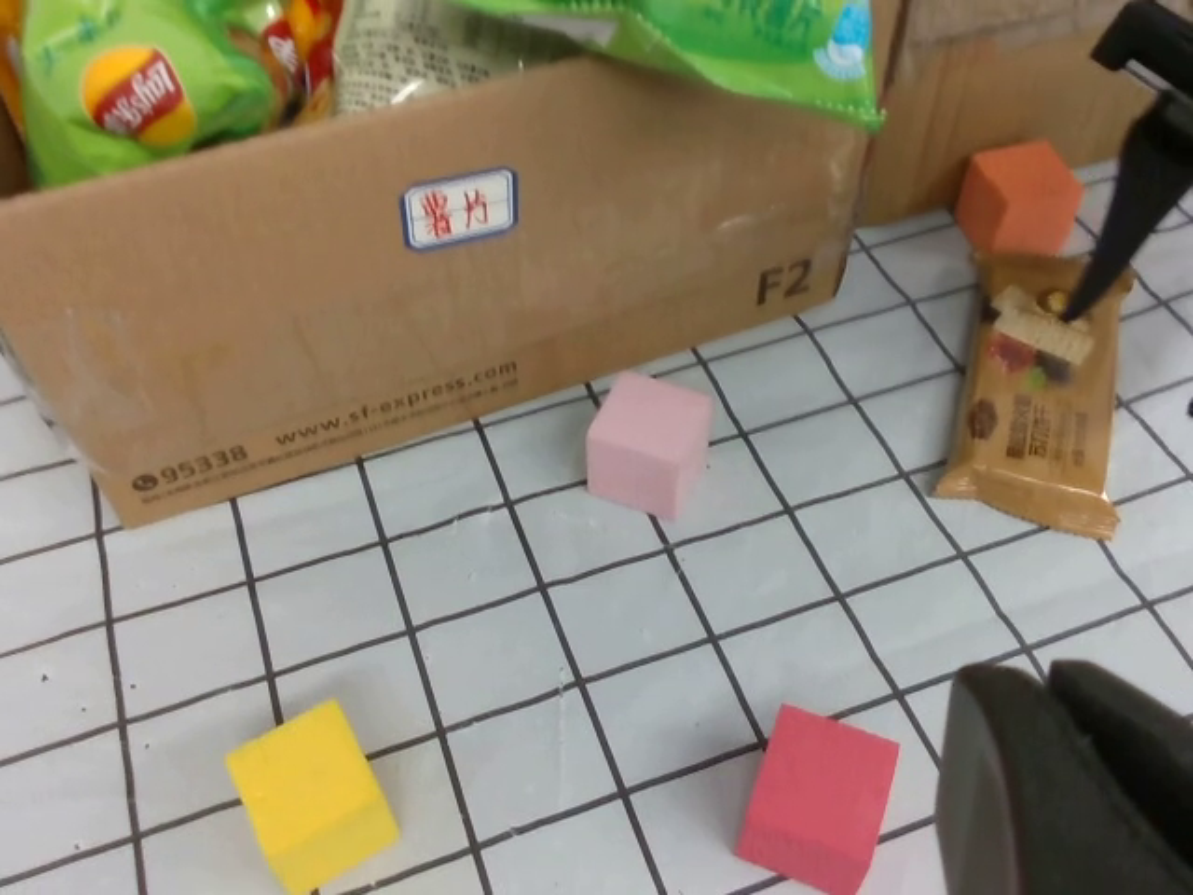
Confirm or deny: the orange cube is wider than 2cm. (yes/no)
yes
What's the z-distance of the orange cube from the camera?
That's 48.2cm.
